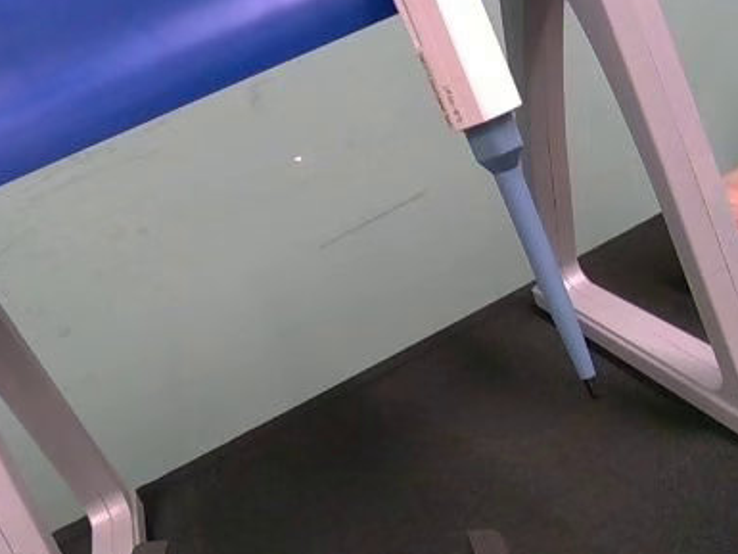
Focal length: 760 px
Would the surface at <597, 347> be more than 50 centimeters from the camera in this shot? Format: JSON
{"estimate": false}

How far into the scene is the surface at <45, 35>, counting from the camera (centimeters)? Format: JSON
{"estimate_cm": 25.7}

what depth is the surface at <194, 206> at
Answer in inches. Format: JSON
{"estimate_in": 25.7}

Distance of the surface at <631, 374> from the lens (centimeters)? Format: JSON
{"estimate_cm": 35.4}

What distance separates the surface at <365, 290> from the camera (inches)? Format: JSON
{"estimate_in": 28.5}

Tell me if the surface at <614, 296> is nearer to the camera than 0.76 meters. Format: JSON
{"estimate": true}

